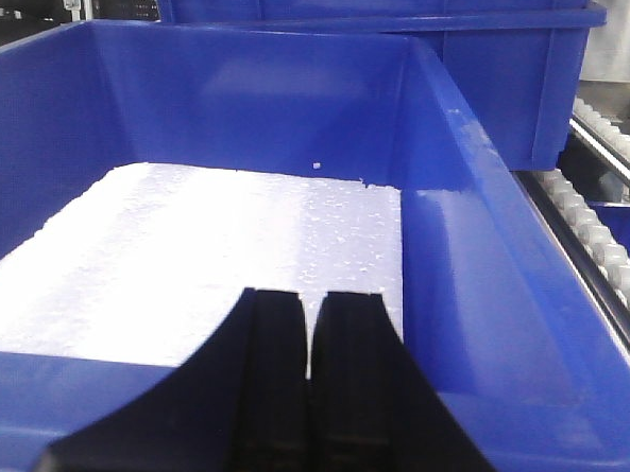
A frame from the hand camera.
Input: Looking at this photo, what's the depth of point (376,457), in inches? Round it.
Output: ~3 inches.
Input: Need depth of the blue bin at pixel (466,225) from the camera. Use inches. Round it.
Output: ~8 inches.
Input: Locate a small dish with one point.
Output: Small dish not visible.
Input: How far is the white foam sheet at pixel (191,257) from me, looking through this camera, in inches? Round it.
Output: ~14 inches.
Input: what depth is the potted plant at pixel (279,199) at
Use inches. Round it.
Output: No potted plant in view.
